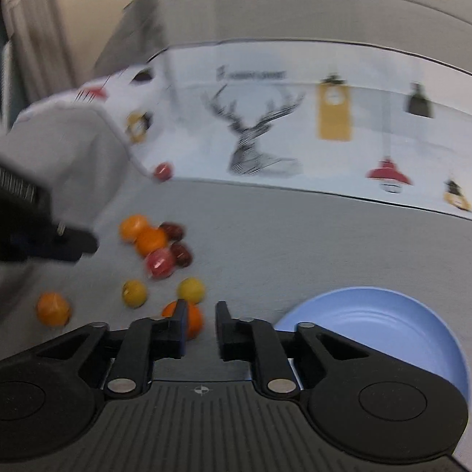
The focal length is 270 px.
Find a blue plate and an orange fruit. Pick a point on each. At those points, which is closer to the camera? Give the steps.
Blue plate: at (385, 320), depth: about 20.3 cm
Orange fruit: at (135, 223), depth: about 33.0 cm
Comparison: 20.3 < 33.0
Closer to the camera: blue plate
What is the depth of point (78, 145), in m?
0.349
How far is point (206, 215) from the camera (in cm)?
37.4
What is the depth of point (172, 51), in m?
0.457
